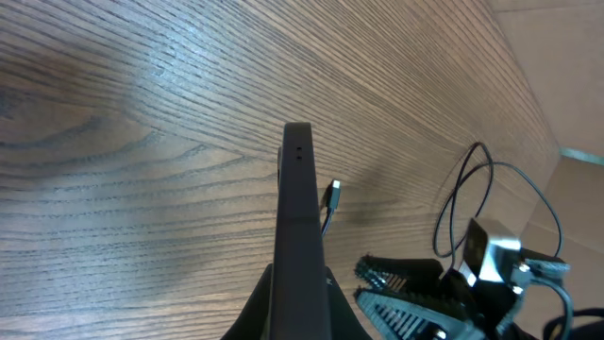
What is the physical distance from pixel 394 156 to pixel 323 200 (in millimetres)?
108

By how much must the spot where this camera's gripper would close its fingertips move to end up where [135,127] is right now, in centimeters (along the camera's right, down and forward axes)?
(-9.6, -5.8, 8.2)

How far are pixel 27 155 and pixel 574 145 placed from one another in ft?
3.453

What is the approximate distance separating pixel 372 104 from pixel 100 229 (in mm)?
242

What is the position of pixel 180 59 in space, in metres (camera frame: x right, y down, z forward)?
(-0.071, -0.065, 0.179)

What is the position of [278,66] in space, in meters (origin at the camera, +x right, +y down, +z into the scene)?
(-0.017, -0.075, 0.221)

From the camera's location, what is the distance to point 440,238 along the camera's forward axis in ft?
1.708

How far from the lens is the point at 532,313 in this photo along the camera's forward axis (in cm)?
87.2

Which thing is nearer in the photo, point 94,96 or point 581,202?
point 94,96

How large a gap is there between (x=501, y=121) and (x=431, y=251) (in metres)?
0.250

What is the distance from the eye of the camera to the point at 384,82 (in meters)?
0.297

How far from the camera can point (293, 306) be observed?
66 mm

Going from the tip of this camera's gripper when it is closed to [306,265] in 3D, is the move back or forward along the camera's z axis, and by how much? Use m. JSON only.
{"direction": "back", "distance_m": 0.020}

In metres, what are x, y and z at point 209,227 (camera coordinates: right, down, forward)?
(-0.070, 0.043, 0.231)

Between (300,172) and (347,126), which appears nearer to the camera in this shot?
(300,172)

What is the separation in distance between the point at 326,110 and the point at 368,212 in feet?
0.487

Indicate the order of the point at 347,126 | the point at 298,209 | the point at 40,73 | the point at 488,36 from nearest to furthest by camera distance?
1. the point at 298,209
2. the point at 40,73
3. the point at 347,126
4. the point at 488,36

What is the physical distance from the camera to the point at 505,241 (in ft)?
0.769

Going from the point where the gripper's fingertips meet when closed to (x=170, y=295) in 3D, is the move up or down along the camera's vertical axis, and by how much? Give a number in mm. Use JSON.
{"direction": "down", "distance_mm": 60}

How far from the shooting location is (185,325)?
24.8 cm

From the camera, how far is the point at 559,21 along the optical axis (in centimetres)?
35.4

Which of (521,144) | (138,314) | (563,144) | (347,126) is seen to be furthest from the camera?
(563,144)

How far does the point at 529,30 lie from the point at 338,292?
471 mm

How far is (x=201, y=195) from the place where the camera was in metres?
0.218

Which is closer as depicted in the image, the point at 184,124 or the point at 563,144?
the point at 184,124

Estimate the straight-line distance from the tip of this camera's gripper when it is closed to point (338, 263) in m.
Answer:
0.272

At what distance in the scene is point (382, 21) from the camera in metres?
0.269
